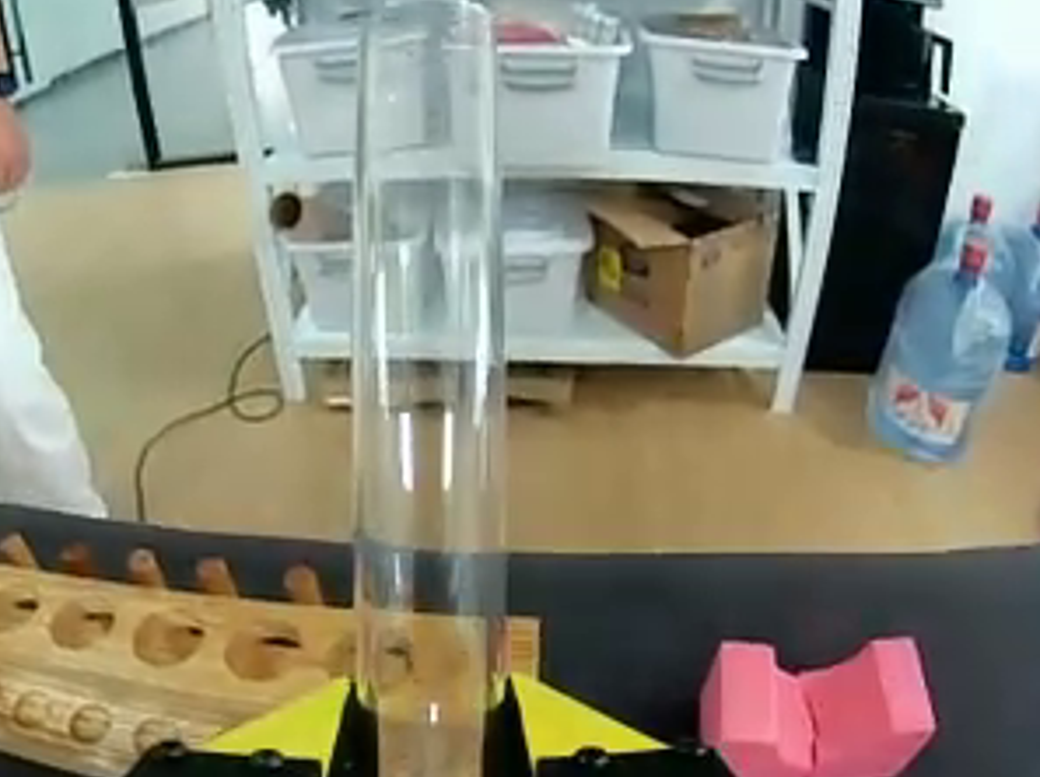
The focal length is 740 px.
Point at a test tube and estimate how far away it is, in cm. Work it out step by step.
Pixel: (432, 327)
Edge pixels: (355, 576), (502, 574)
Size in pixels = √((502 - 355)² + (576 - 574)²) = 147 px
Physical size ≈ 2.1 cm
Depth = focal length · physical size / size in pixels = 740 · 2.1 / 147 = 10.6 cm
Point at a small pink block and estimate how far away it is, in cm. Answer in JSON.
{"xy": [866, 701], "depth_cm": 21.6}
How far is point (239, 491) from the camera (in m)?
1.517
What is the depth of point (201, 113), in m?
3.179
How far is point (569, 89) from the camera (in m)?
1.122
